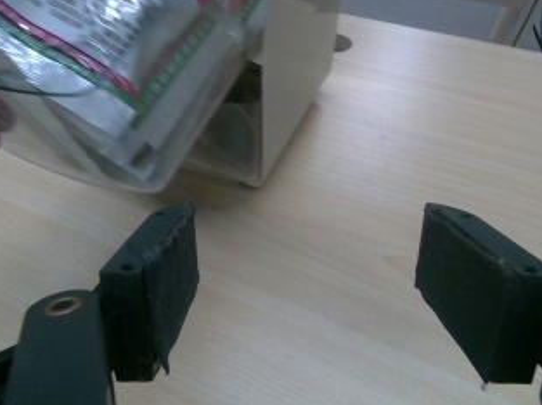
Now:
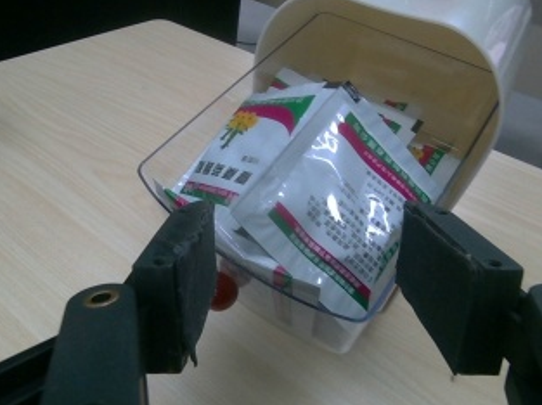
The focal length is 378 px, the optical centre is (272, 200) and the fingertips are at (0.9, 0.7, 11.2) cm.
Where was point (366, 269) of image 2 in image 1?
[114, 51]
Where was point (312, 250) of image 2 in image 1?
[32, 34]
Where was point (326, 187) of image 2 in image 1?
out of view
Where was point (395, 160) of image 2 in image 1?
out of view
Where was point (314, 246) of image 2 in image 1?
[34, 30]
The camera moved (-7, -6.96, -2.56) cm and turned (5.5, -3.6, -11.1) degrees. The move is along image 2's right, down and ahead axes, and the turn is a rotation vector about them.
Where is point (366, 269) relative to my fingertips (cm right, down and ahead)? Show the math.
Same point in image 1: (114, 51)
Lens distortion: small
Corrected for the turn = (114, 51) rotated by (-5.5, 3.6, 11.1) degrees = (172, 70)
Parallax in y = 70 - 269 = -199 px
Pixels from centre = 70 - 200 = -130 px
Depth = (focal length * move down - pixels from centre * move ahead) / parallax = (378 * (-6.96) - (-130) * (-2.56)) / (-199) = (-2630.88 - 332.8) / (-199) = -2963.68 / (-199) = 14.9 cm
Right of the camera = (x - centre x) * depth / focal length = (366 - 272) * 14.9 / 378 = 3.7 cm
Down from the camera = (y - centre y) * depth / focal length = (269 - 200) * 14.9 / 378 = 2.7 cm
From the fingertips = (right, down, depth) - fingertips = (3.7, 2.7, 14.9) - (0.9, 0.7, 11.2) = (2.8, 2.0, 3.7) cm
Is that point where the fingertips would close? no
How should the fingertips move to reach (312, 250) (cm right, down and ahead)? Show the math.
Same point in image 1: (32, 34)
Lens distortion: small
Corrected for the turn = (32, 34) rotated by (-5.5, 3.6, 11.1) degrees = (103, 43)
Parallax in x = 103 - 312 = -209 px
Pixels from centre = 103 - 272 = -169 px
Depth = (focal length * move right - pixels from centre * move ahead) / parallax = (378 * (-7) - (-169) * (-2.56)) / (-209) = (-2646 - 432.64) / (-209) = -3078.64 / (-209) = 14.7 cm
Right of the camera = (x - centre x) * depth / focal length = (312 - 272) * 14.7 / 378 = 1.6 cm
Down from the camera = (y - centre y) * depth / focal length = (250 - 200) * 14.7 / 378 = 1.9 cm
From the fingertips = (right, down, depth) - fingertips = (1.6, 1.9, 14.7) - (0.9, 0.7, 11.2) = (0.7, 1.2, 3.5) cm
Is that point where the fingertips would close? no
